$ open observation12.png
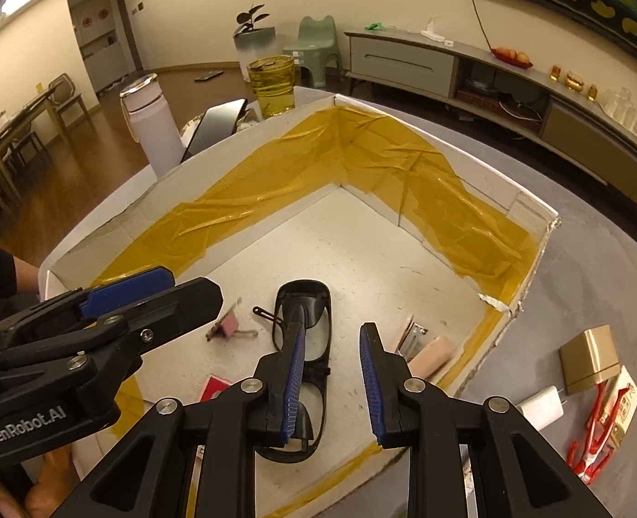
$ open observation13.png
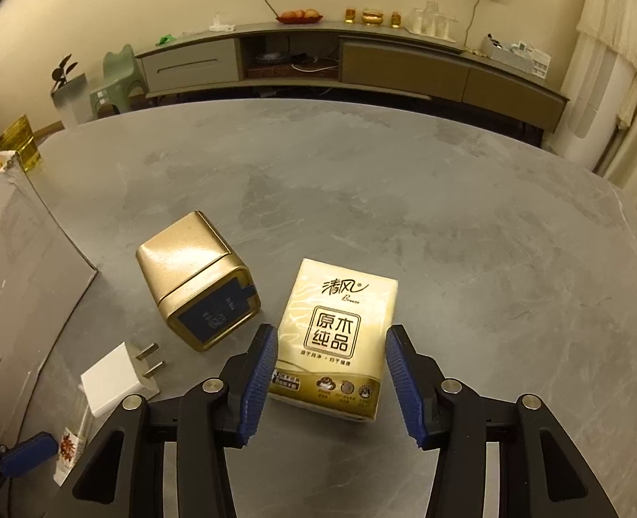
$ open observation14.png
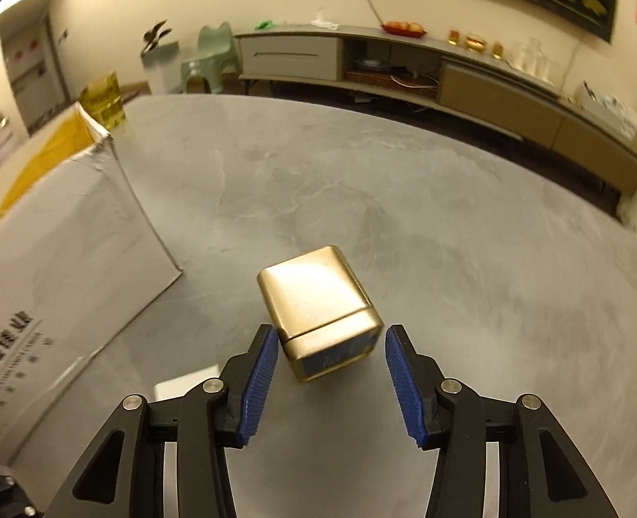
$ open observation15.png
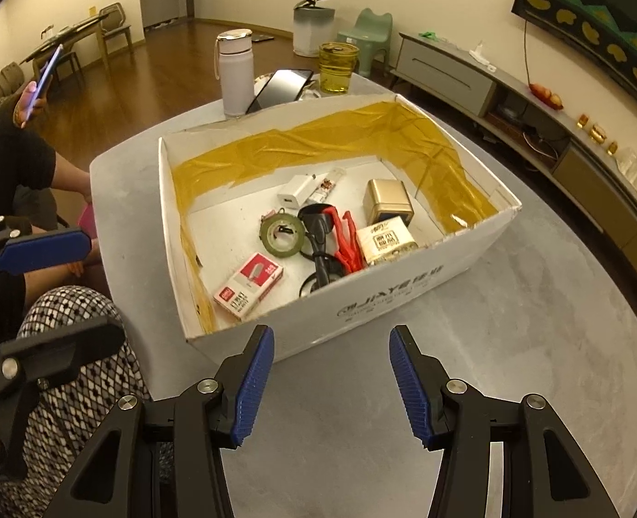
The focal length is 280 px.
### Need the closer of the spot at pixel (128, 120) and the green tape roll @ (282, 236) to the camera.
The green tape roll @ (282, 236).

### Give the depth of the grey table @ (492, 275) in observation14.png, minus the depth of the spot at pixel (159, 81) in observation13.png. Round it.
-97 centimeters.

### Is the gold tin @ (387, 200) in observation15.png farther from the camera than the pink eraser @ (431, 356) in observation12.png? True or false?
True.

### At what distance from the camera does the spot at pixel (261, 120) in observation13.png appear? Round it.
30 centimeters.

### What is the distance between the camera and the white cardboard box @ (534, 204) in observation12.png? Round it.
14 centimeters.

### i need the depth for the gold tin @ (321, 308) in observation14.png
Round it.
13 centimeters.

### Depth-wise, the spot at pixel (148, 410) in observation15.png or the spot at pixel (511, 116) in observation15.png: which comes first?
The spot at pixel (148, 410) in observation15.png.

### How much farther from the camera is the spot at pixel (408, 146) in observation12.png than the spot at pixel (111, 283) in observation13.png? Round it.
3 centimeters.

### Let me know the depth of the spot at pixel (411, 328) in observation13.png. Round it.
15 centimeters.

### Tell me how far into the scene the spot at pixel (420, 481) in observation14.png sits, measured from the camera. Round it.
11 centimeters.

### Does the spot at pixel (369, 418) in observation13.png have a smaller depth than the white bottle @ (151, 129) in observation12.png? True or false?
True.

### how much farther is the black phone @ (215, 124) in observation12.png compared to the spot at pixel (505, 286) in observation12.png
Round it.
23 centimeters.

